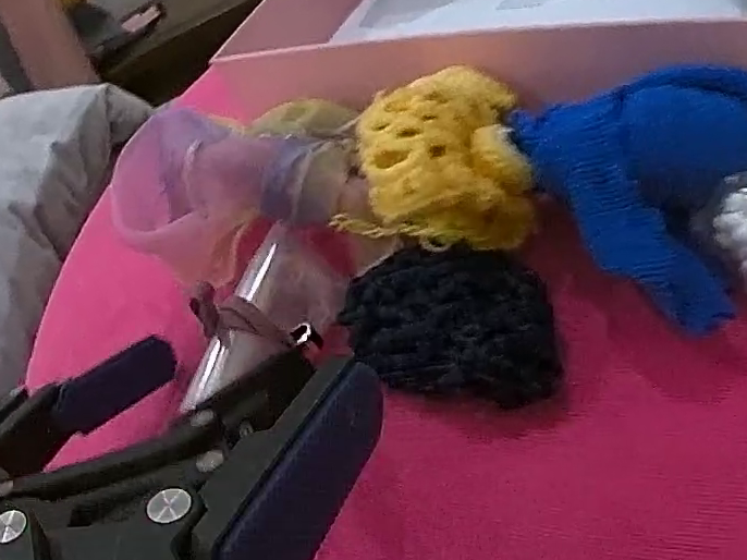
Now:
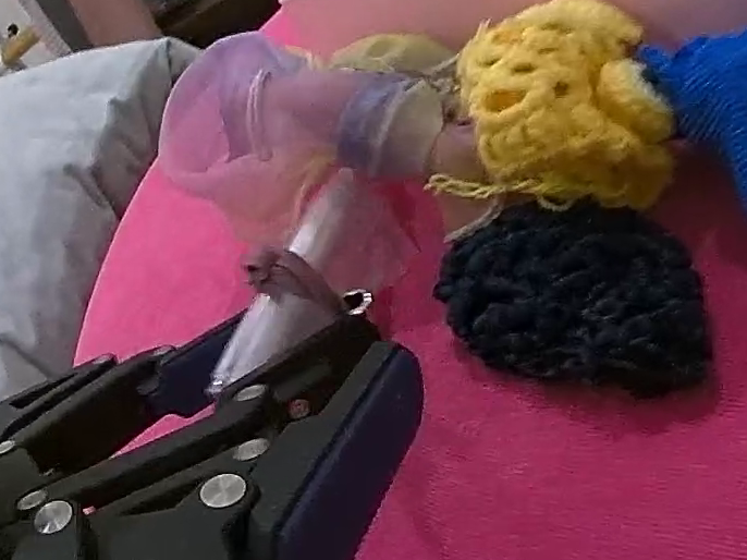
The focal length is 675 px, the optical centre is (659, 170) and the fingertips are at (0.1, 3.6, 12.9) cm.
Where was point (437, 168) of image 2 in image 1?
[341, 211]
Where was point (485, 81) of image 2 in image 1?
[375, 143]
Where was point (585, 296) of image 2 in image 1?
[456, 322]
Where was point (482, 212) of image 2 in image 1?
[384, 252]
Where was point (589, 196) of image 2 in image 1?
[463, 240]
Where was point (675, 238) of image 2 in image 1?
[535, 274]
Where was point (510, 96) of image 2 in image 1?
[395, 156]
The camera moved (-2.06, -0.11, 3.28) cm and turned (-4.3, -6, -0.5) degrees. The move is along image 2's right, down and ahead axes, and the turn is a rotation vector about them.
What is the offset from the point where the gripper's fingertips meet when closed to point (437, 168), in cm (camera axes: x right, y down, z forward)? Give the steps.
Same point in image 1: (341, 211)
Lens distortion: too large to triangulate
Depth by eye ≈ 17.0 cm
Right of the camera ≈ -5.8 cm
Down from the camera ≈ -0.1 cm
From the fingertips = (right, down, depth) - fingertips = (-5.8, -0.1, 17.0) - (0.1, 3.6, 12.9) = (-5.9, -3.7, 4.1) cm
If I closed now, would that point be between the fingertips? no
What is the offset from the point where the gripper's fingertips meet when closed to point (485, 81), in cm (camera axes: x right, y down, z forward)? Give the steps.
Same point in image 1: (375, 143)
Lens distortion: too large to triangulate
Depth by eye ≈ 15.6 cm
Right of the camera = (x - centre x) * depth / focal length = (485 - 659) * 15.6 / 675 = -4.0 cm
Down from the camera = (y - centre y) * depth / focal length = (81 - 170) * 15.6 / 675 = -2.1 cm
From the fingertips = (right, down, depth) - fingertips = (-4.0, -2.1, 15.6) - (0.1, 3.6, 12.9) = (-4.1, -5.7, 2.7) cm
If I closed now, would that point be between the fingertips? no
